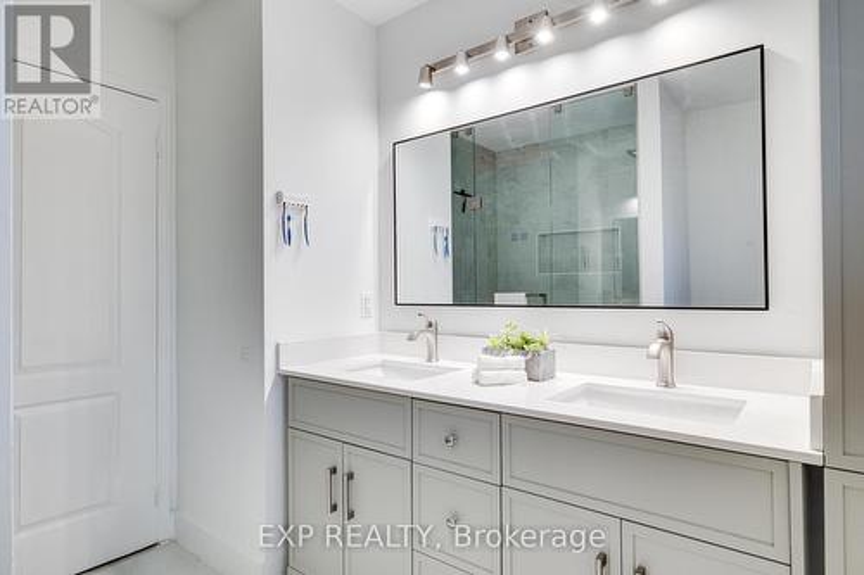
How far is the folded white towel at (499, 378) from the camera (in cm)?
171.4
